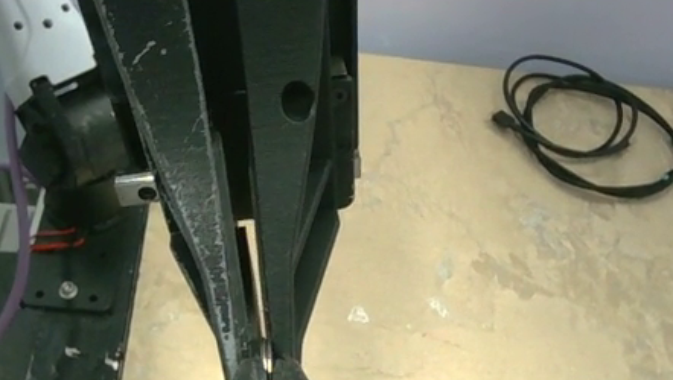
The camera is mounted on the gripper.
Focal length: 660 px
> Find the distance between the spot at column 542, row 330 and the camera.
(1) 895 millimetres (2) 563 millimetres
(2)
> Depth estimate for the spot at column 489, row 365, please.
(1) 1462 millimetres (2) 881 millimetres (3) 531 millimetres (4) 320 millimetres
(3)
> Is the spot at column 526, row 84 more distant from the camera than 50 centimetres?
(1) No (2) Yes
(2)
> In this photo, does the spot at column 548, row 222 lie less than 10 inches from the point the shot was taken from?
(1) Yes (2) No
(2)
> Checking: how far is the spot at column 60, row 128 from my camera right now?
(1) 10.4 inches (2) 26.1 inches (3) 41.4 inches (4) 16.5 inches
(4)
